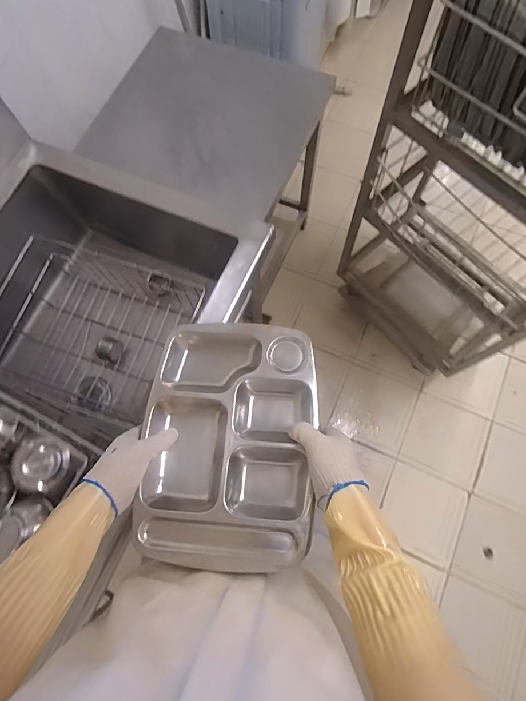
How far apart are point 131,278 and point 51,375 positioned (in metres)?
0.375

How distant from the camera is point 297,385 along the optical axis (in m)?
0.588

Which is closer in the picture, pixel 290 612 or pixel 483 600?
pixel 290 612

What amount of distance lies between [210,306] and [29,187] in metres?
0.599

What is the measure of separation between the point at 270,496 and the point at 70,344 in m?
0.886

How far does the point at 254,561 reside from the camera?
0.495 metres

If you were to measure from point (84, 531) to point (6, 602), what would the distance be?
0.094m

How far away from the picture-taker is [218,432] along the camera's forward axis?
22.36 inches

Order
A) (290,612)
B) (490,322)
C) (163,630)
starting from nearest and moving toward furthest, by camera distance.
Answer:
(163,630), (290,612), (490,322)

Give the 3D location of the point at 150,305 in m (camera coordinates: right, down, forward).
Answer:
(-0.357, -0.142, 1.164)

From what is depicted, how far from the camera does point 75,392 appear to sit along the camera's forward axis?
42.62 inches

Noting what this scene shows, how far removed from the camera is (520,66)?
1.946 feet

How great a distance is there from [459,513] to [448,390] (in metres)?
0.497

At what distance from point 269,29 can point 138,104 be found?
2.587 feet

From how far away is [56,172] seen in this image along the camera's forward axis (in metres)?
0.982

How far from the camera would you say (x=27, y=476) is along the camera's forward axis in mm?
682

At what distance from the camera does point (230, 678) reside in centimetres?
30.5

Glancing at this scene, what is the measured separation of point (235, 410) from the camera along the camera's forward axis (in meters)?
0.568

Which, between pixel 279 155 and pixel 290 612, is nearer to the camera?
pixel 290 612

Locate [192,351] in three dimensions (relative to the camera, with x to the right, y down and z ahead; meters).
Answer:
(-0.121, 0.002, 0.630)

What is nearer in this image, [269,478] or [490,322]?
[269,478]

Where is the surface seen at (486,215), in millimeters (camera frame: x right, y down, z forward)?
(648, -392, 1064)

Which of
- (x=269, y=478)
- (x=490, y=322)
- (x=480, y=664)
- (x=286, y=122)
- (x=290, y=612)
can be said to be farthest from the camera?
(x=480, y=664)
